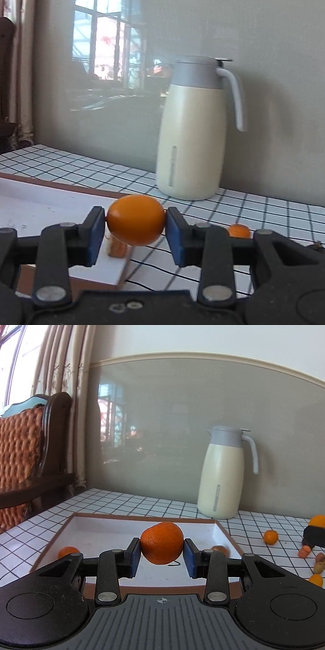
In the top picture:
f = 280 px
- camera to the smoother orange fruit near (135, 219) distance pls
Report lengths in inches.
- Close to 5.2 inches.
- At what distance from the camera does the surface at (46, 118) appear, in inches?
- Somewhere near 32.9 inches.
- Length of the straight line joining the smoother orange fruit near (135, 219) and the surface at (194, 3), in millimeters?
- About 609 millimeters apart.
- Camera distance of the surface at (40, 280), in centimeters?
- It's about 6.0 centimeters away.
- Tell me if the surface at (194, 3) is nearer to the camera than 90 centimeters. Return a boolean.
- True
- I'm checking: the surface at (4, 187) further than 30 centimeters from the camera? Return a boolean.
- True
